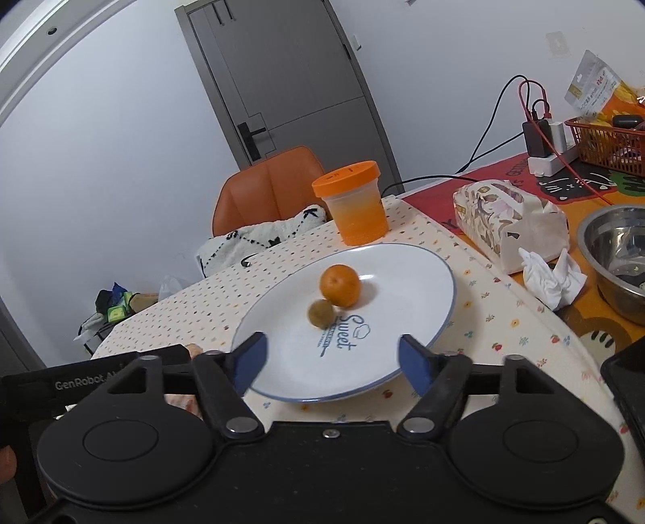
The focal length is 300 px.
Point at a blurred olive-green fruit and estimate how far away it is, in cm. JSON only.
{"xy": [321, 312], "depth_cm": 28.4}
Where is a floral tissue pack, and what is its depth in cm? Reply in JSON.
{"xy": [504, 218], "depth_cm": 24.2}
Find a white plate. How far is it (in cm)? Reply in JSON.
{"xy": [403, 266], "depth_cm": 29.5}
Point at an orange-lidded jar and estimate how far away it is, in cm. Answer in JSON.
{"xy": [355, 202], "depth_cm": 41.4}
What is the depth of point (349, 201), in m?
0.413
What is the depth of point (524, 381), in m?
0.073
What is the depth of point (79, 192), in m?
1.424
